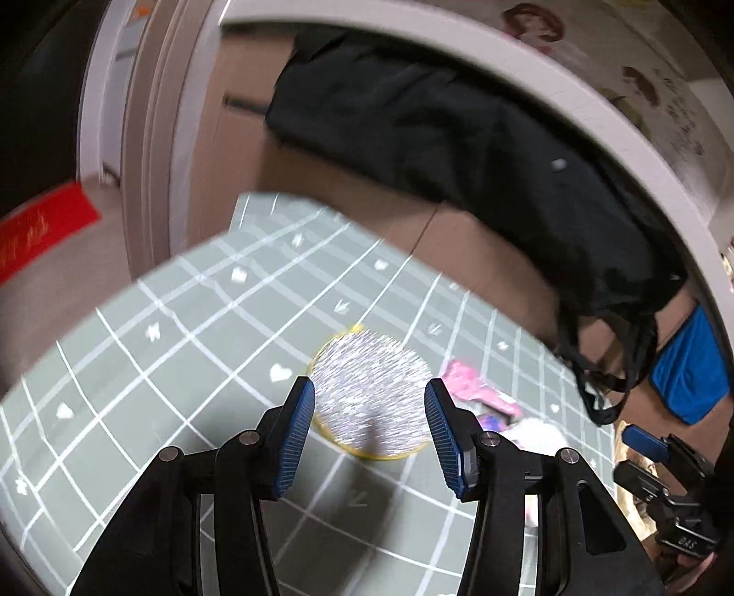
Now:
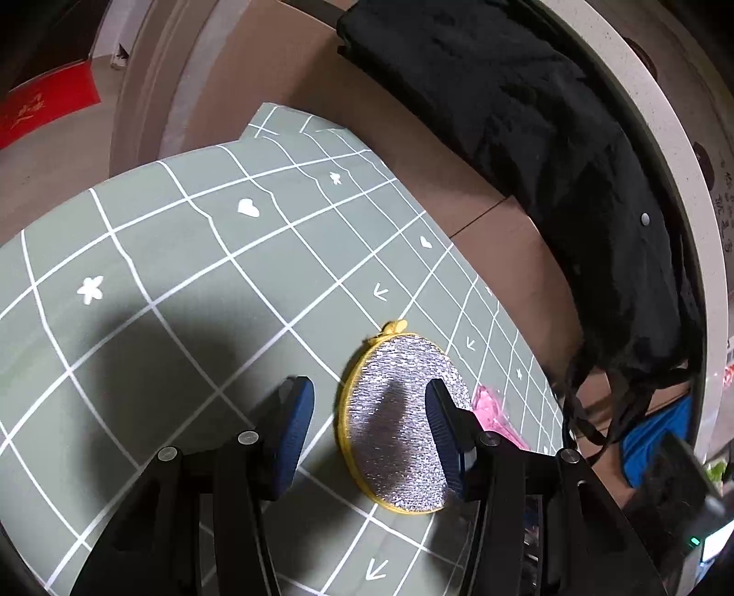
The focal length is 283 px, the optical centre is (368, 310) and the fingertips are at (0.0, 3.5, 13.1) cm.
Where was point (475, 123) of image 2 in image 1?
[386, 160]
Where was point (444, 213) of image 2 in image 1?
[399, 234]
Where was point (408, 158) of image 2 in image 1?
[359, 203]
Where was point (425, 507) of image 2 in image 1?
[399, 451]
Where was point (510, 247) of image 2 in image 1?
[459, 242]
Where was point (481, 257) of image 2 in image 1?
[440, 259]
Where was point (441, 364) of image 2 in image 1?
[394, 349]
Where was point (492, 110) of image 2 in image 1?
[395, 143]
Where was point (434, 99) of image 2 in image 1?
[352, 153]
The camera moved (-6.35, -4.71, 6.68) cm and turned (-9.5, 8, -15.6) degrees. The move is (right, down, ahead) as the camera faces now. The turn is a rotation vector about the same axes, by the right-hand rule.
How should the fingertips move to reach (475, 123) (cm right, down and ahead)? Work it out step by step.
In image 1: (386, 160)
Lens distortion: too large to triangulate
Depth ≈ 21.2 cm
Right of the camera ≈ 10.2 cm
Down from the camera ≈ -17.9 cm
Offset = (right, down, depth) - fingertips = (10.2, -17.9, 21.2) - (0.0, 3.5, 13.1) = (10.2, -21.4, 8.1) cm
If I closed now, would that point be between the fingertips? no
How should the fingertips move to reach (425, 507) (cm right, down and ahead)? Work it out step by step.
In image 1: (399, 451)
Lens distortion: too large to triangulate
Depth ≈ 12.3 cm
Right of the camera ≈ 3.1 cm
Down from the camera ≈ 10.7 cm
Offset = (right, down, depth) - fingertips = (3.1, 10.7, 12.3) - (0.0, 3.5, 13.1) = (3.1, 7.2, -0.8) cm
If I closed now, would that point be between the fingertips? no
